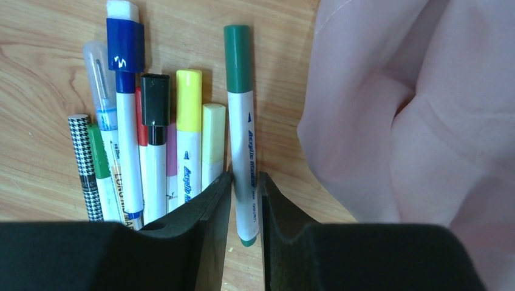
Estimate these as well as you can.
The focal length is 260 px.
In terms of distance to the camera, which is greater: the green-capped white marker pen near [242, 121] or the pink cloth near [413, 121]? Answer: The green-capped white marker pen
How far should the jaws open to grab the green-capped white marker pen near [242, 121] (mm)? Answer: 13 mm
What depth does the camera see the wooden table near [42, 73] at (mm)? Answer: 142 mm
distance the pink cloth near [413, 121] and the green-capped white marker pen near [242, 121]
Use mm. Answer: 75 mm
